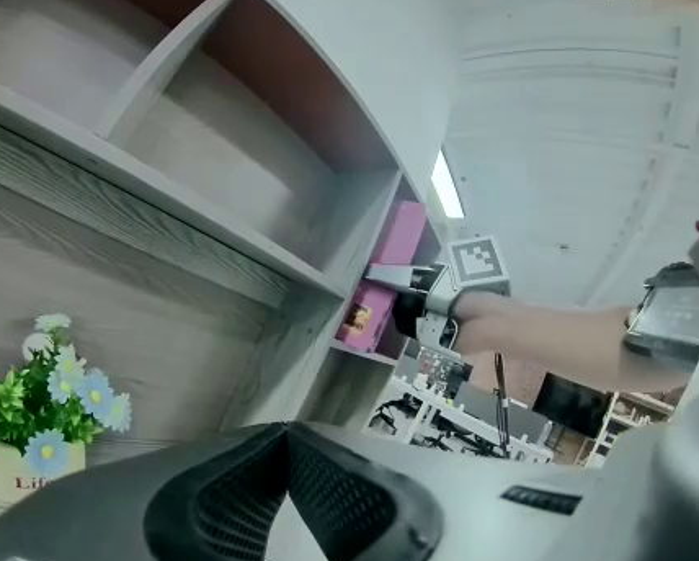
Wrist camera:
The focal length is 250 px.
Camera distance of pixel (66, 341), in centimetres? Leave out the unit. 16
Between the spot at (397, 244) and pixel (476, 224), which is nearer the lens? spot at (397, 244)
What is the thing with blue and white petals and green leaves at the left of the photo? It is a pot of flowers that look artificial.
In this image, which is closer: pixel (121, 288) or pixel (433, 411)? pixel (121, 288)
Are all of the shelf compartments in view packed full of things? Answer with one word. No
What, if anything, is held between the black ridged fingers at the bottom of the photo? Nothing is held between those black fingers.
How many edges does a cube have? Twelve edges
